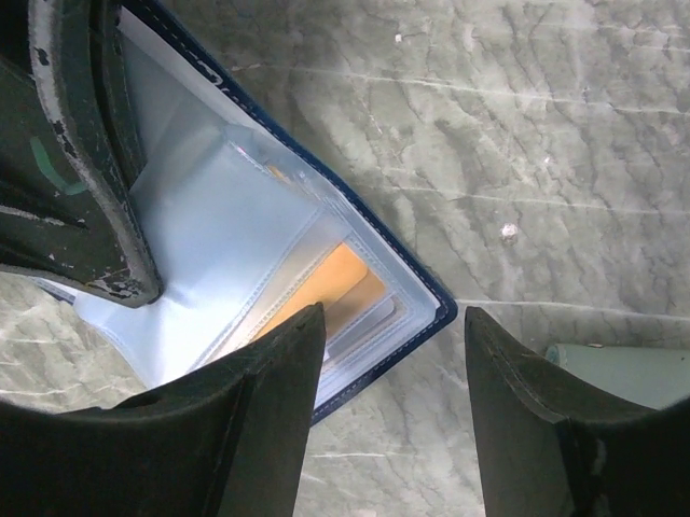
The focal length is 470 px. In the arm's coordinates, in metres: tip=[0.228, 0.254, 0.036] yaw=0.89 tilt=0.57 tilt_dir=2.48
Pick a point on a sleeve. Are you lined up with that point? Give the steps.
Sleeve: pixel (334, 278)
Going straight down, the gripper lands at: (394, 292)
Offset right in the image ≈ -0.020 m
Offset up in the image ≈ 0.008 m
Image right, in the arm's axes = (cos(yaw), sin(yaw)) = (cos(0.89), sin(0.89)) = (0.629, 0.777)
Image up, in the arm's axes = (-sin(yaw), cos(yaw)) = (-0.777, 0.629)
Move = offset right × image right + offset up × image up = -0.020 × (0.629, 0.777) + 0.008 × (-0.777, 0.629) = (-0.019, -0.011) m
Goal = tip + move = (0.228, 0.254) + (-0.019, -0.011) = (0.209, 0.243) m
Distance to move = √((-0.019)² + (-0.011)²) = 0.022 m
Lined up (within 0.02 m)? 0.022 ≥ 0.02, so no
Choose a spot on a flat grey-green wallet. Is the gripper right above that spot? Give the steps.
Flat grey-green wallet: pixel (688, 372)
Going straight down, the gripper lands at: (394, 292)
Offset right in the image ≈ 0.106 m
Offset up in the image ≈ -0.029 m
Image right, in the arm's axes = (cos(yaw), sin(yaw)) = (cos(0.89), sin(0.89)) = (0.629, 0.777)
Image up, in the arm's axes = (-sin(yaw), cos(yaw)) = (-0.777, 0.629)
Move = offset right × image right + offset up × image up = 0.106 × (0.629, 0.777) + (-0.029) × (-0.777, 0.629) = (0.089, 0.064) m
Goal = tip + move = (0.228, 0.254) + (0.089, 0.064) = (0.317, 0.318) m
Distance to move = √(0.089² + 0.064²) = 0.110 m
Lined up (within 0.02 m)? 0.110 ≥ 0.02, so no
